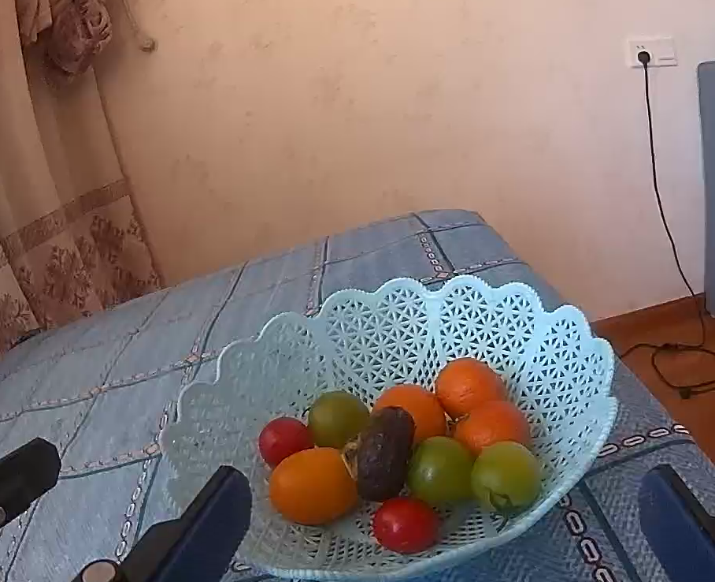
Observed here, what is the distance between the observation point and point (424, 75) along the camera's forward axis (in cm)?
117.1

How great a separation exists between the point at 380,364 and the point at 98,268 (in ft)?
3.797

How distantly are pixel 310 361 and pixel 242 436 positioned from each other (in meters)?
0.071

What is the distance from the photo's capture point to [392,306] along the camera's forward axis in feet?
1.021

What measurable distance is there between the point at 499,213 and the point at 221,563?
4.316ft

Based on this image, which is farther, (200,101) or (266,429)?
(200,101)

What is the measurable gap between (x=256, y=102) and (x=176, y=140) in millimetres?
244

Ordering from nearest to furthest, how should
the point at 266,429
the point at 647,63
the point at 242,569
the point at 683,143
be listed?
1. the point at 242,569
2. the point at 266,429
3. the point at 647,63
4. the point at 683,143

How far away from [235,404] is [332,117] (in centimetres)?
108.6

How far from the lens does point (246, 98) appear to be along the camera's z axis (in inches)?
47.08

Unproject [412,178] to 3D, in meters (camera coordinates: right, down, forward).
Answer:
(0.141, -0.303, 1.275)

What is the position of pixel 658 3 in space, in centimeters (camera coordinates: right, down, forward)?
(82.5, -88.2, 103.4)

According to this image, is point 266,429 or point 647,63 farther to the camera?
point 647,63

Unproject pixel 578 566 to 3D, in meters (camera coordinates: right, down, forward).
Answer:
(0.083, 0.107, 0.152)

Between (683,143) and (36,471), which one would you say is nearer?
(36,471)

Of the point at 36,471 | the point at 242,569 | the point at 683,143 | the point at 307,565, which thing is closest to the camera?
the point at 36,471

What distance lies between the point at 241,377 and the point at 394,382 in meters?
0.094

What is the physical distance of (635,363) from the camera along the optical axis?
50.93 inches

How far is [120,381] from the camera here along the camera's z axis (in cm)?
45.2

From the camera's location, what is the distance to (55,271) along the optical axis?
90.8cm

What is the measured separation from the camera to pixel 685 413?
1042 mm

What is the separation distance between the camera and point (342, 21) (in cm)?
112.0

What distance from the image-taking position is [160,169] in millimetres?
1262
